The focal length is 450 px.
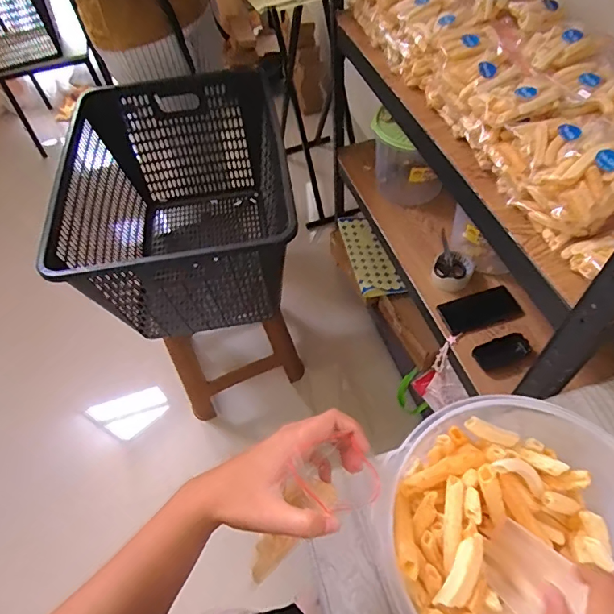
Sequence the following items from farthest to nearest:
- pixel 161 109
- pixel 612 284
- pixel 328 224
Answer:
pixel 328 224, pixel 161 109, pixel 612 284

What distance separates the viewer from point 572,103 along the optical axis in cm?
63.5

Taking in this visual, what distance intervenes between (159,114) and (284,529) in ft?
3.733

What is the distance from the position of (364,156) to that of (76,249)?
86.4 cm

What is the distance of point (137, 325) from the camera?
3.149 ft

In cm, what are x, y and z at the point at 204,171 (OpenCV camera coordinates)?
(-29.2, -38.6, 128.1)

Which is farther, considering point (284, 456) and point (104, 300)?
point (104, 300)

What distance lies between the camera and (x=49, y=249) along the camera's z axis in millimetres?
786

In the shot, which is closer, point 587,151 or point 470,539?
point 470,539

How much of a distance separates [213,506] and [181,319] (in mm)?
719

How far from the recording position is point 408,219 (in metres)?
1.188

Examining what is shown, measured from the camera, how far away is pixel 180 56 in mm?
1300

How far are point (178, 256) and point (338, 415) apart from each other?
0.496 metres

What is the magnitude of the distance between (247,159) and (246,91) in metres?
0.183

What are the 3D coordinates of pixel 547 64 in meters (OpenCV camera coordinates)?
(0.371, -0.374, 0.695)

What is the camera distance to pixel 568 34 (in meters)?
0.691

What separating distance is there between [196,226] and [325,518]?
1.134m

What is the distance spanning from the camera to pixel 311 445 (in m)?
0.326

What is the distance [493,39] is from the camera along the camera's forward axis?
74.5 cm

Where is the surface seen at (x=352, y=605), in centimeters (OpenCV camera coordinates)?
(4.8, 31.2, 47.0)

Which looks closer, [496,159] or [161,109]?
[496,159]

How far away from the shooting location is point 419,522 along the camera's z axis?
36.3 centimetres

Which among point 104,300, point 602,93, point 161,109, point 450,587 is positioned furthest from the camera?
point 161,109
